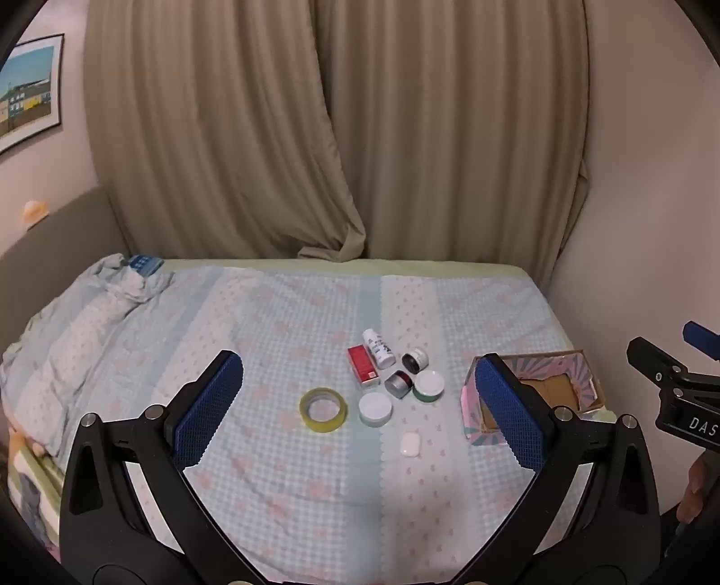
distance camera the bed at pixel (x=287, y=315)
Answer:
84.3 cm
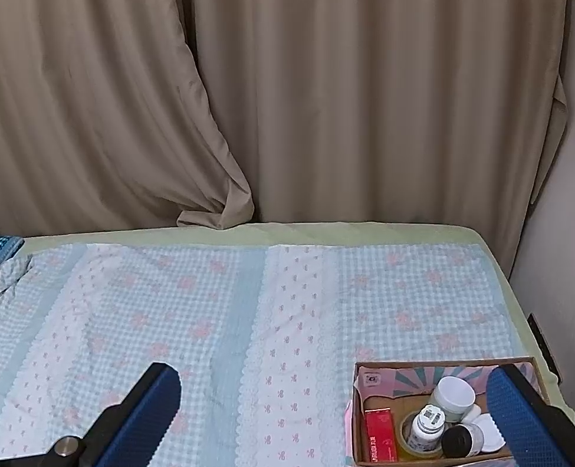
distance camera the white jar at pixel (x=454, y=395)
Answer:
48.9 cm
